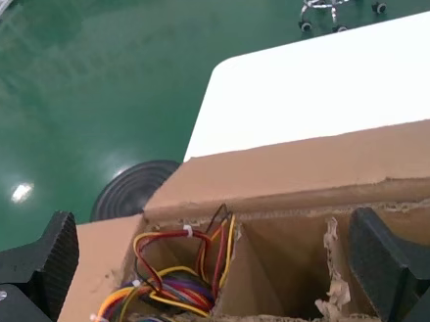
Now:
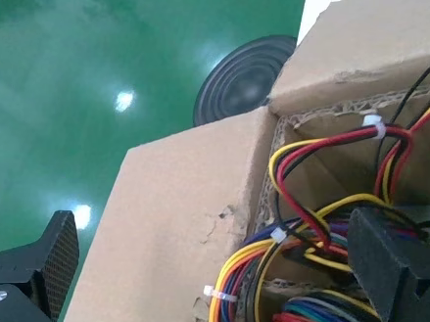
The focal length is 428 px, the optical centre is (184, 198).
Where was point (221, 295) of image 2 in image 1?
[101, 318]
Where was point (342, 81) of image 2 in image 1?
[182, 206]
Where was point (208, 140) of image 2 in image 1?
[103, 230]
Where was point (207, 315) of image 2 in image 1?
out of view
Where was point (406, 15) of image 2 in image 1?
[221, 176]
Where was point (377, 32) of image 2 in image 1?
[206, 183]
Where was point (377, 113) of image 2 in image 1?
[200, 226]
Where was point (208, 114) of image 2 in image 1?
[104, 214]
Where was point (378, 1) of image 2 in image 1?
[212, 165]
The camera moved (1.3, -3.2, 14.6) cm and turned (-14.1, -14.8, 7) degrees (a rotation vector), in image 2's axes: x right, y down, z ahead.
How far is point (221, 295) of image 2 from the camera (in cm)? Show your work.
Match in image 1: (101, 318)
Lens distortion: small
With the camera's turn undone = (101, 318) rotated by (14.1, 14.8, -7) degrees = (222, 211)
Shift in y = 211 - 295 = -84 px
Pixels from centre = 211 - 198 = 13 px
Depth = (focal length * move down - pixels from centre * move ahead) / shift = (428 * (-3.2) - 13 * 14.6) / (-84) = (-1369.6 - 189.8) / (-84) = -1559.4 / (-84) = 18.6 cm
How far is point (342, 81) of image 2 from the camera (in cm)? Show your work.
Match in image 1: (182, 206)
Lens distortion: small
With the camera's turn undone = (182, 206) rotated by (14.1, 14.8, -7) degrees = (291, 90)
Shift in x = 291 - 342 = -51 px
Pixels from centre = 291 - 184 = 107 px
Depth = (focal length * move right - pixels from centre * move ahead) / shift = (428 * 1.3 - 107 * 14.6) / (-51) = (556.4 - 1562.2) / (-51) = -1005.8 / (-51) = 19.7 cm
